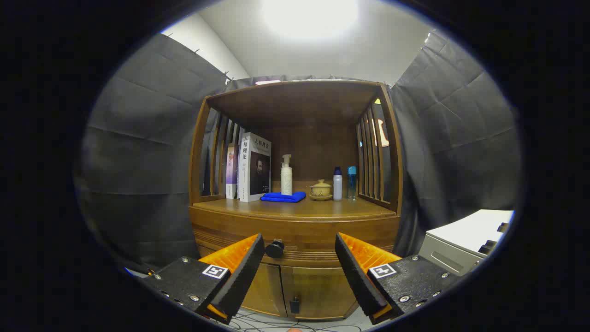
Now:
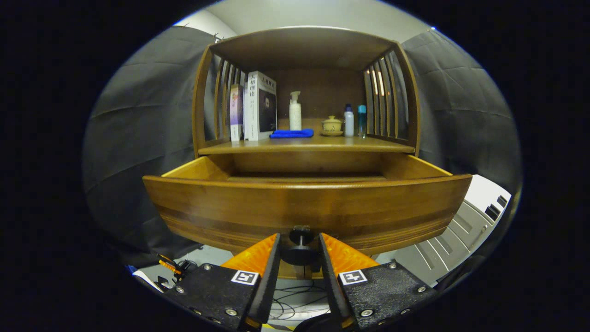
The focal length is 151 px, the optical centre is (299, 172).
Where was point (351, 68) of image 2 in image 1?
[343, 123]
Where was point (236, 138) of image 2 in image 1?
[230, 196]
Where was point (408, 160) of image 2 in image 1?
[390, 224]
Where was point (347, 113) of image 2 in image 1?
[336, 177]
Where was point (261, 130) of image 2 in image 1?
[251, 193]
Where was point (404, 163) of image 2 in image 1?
[386, 227]
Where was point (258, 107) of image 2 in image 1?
[249, 171]
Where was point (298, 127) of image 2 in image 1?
[289, 191]
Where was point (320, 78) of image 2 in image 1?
[313, 137]
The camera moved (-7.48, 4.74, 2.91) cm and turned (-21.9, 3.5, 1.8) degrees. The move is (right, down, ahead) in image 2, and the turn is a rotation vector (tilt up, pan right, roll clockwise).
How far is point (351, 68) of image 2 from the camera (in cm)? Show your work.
Same point in image 1: (343, 123)
Lens distortion: too large to triangulate
Depth by eye ≈ 49.4 cm
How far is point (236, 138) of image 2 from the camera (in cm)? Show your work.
Same point in image 1: (230, 196)
Lens distortion: too large to triangulate
Depth by eye ≈ 48.5 cm
